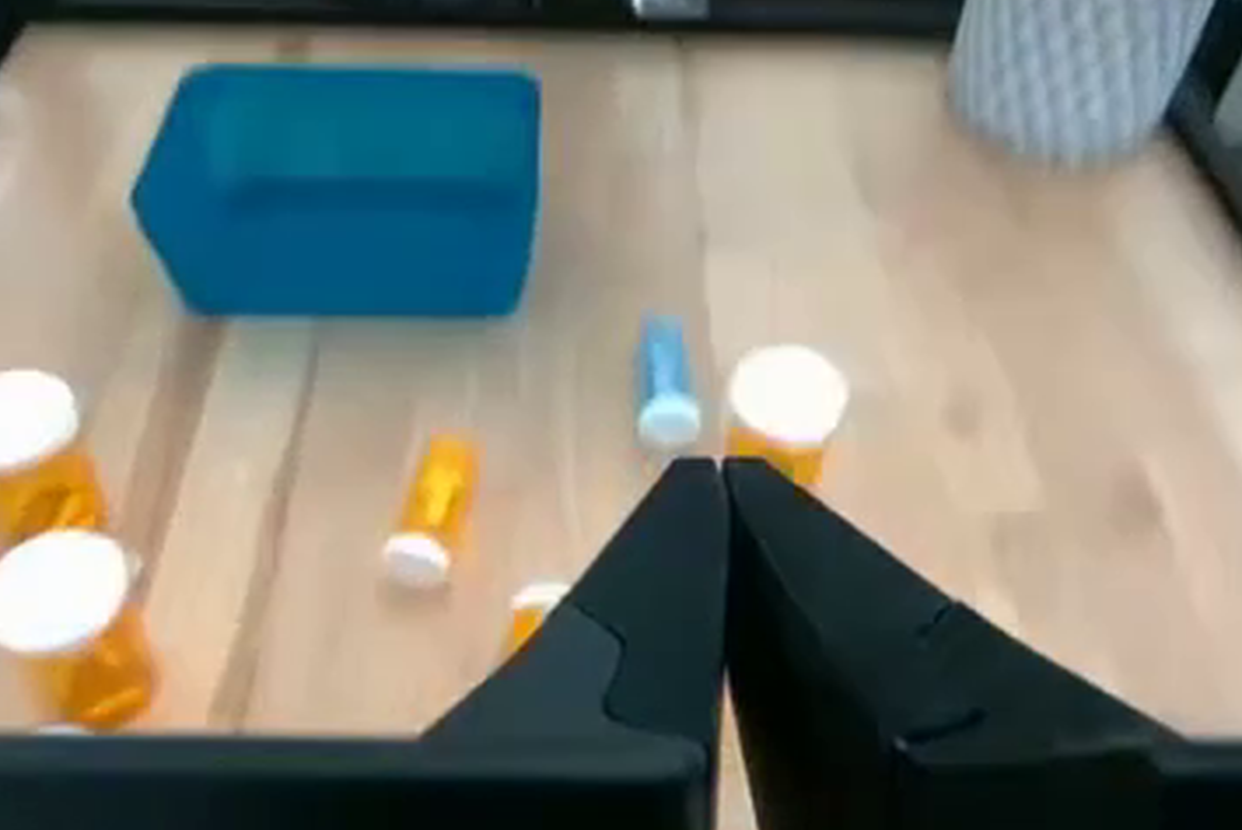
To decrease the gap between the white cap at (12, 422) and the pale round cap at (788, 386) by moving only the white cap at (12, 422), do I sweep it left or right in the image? right
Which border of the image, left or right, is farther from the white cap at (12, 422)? right
